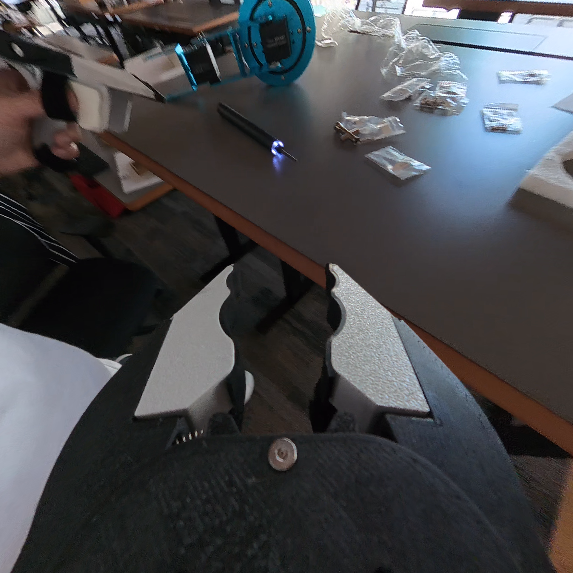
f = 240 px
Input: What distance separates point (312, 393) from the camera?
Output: Measured from the camera, point (312, 393) is 110.1cm away.
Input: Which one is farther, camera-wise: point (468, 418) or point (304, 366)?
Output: Given point (468, 418) and point (304, 366), the farther one from the lens is point (304, 366).
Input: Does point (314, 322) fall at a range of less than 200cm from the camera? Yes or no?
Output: yes
